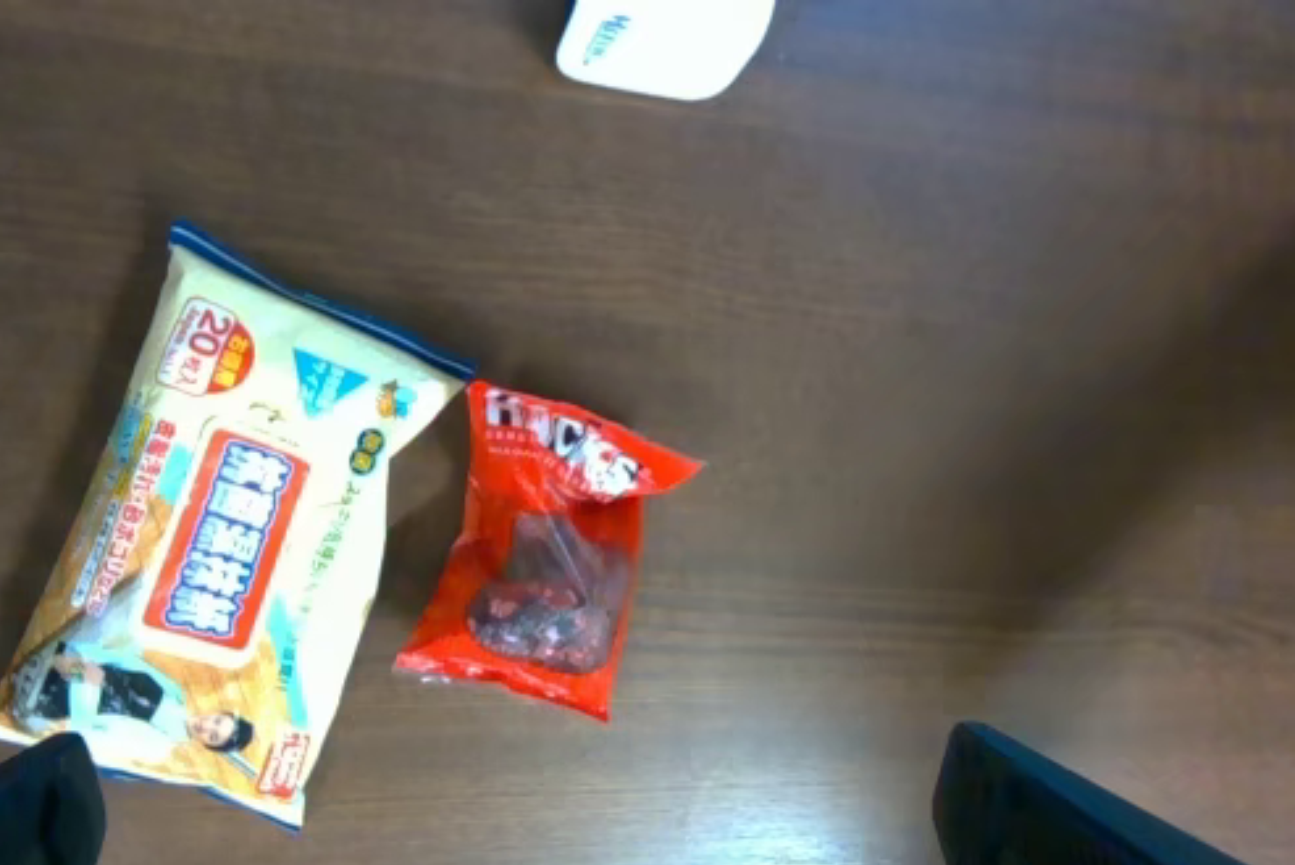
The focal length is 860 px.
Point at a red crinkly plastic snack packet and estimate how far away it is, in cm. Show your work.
Position in the image: (526, 619)
Edge pixels: (514, 690), (588, 413)
Size in the image = √((588 − 514)² + (690 − 413)²) = 287 px
Real size ≈ 12.4 cm
Depth = focal length × real size ÷ size in the image = 860 × 12.4 ÷ 287 = 37.2 cm
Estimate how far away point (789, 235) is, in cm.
45.0
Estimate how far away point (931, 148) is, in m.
0.47
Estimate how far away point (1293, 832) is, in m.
0.53
